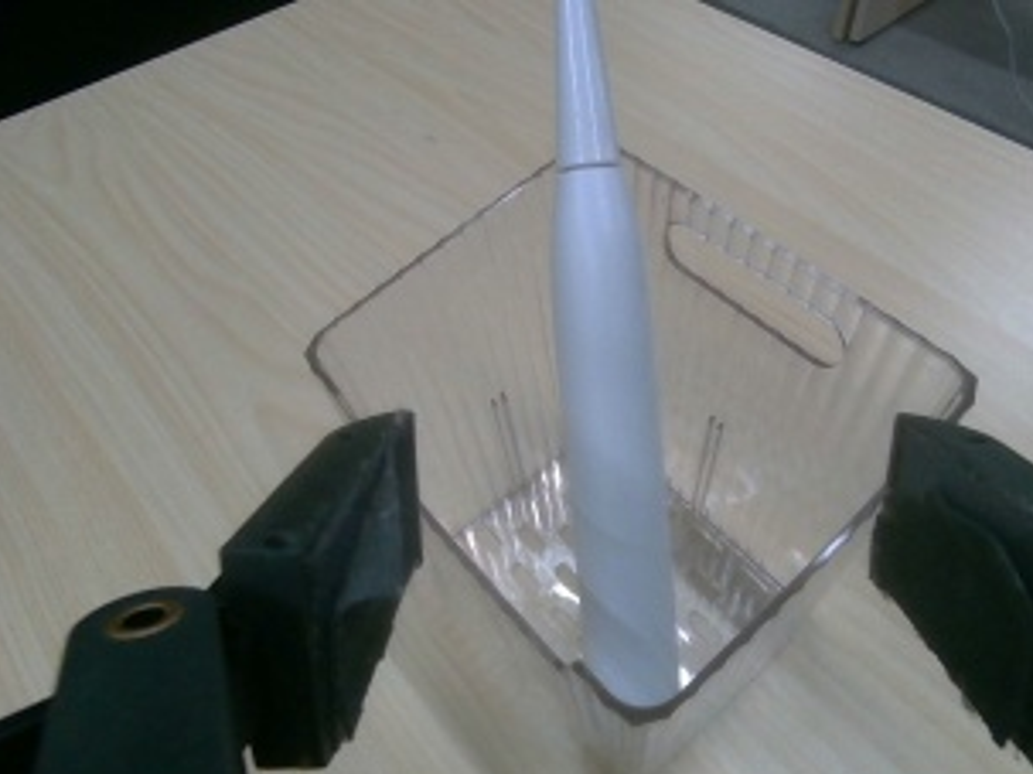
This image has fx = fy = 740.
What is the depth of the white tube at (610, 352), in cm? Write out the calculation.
Actual size: about 2.2 cm
Edges: (558, 357), (653, 348)
Size in pixels = sqrt((653 - 558)^2 + (357 - 348)^2) = 95 px
Depth = focal length * actual size / size in pixels = 740 * 2.2 / 95 = 17.1 cm
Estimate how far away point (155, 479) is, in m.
0.267
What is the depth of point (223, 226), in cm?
34.5
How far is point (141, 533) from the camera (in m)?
0.255
